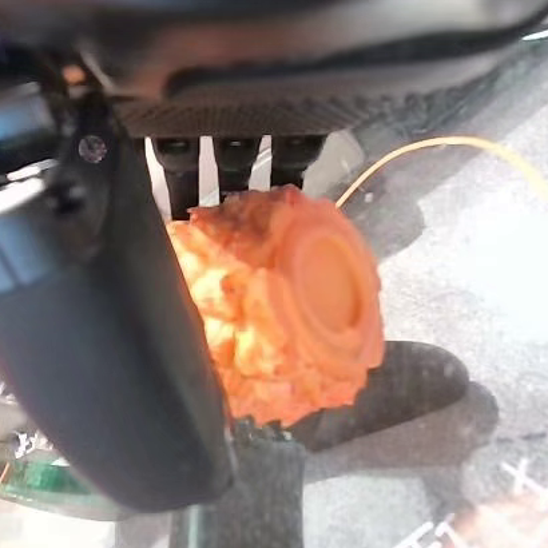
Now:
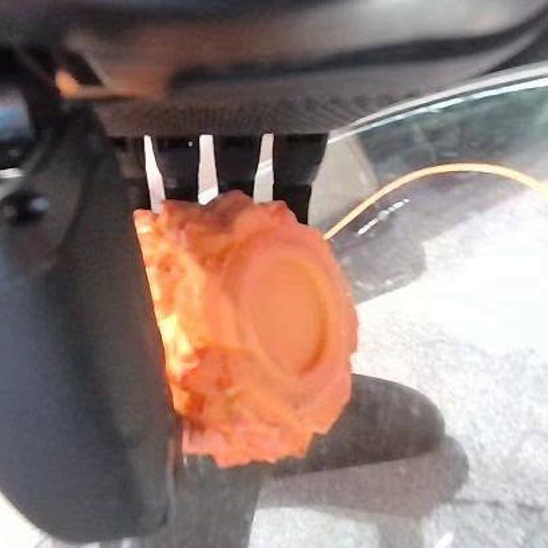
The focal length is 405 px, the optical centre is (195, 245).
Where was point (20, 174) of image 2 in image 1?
moved
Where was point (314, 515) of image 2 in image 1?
[362, 479]
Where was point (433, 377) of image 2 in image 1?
[449, 329]
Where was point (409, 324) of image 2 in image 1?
[417, 287]
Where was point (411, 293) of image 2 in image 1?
[413, 258]
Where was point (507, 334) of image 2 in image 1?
[508, 281]
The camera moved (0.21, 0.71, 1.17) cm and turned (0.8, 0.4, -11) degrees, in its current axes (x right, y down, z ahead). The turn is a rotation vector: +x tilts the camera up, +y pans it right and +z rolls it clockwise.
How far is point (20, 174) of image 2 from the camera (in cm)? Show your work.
Match in image 1: it moved, so can't triangulate
Depth by eye ≈ 5.0 cm
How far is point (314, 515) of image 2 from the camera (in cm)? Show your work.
Match in image 1: (362, 479)
Lens distortion: small
With the camera's turn undone = (362, 479) rotated by (-0.8, -0.4, 11) degrees = (312, 514)
Disparity in x = 312 − 314 = -2 px, too small to triangulate
Depth by eye ≈ 16.6 cm
